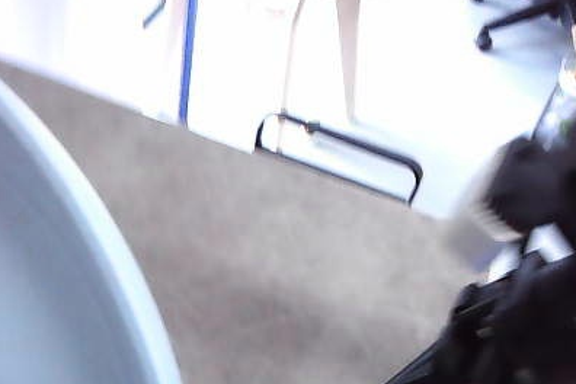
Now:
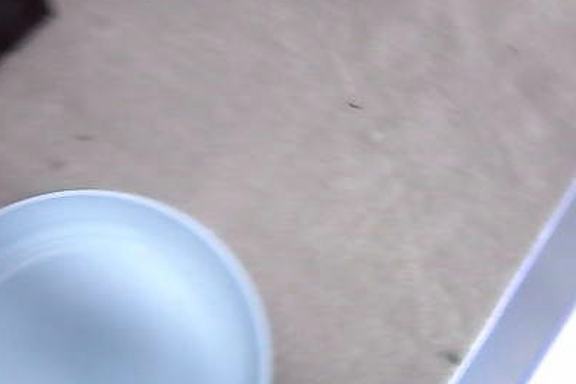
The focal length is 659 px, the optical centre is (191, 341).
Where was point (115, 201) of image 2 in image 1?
out of view
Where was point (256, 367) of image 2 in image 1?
out of view
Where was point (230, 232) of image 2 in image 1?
out of view
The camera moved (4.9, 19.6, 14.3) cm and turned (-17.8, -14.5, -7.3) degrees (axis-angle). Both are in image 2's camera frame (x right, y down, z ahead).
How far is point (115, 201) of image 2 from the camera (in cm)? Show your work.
In image 1: out of view, so can't triangulate
Depth by eye: about 36.8 cm
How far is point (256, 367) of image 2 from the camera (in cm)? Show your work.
In image 1: out of view, so can't triangulate
Depth by eye: about 34.3 cm
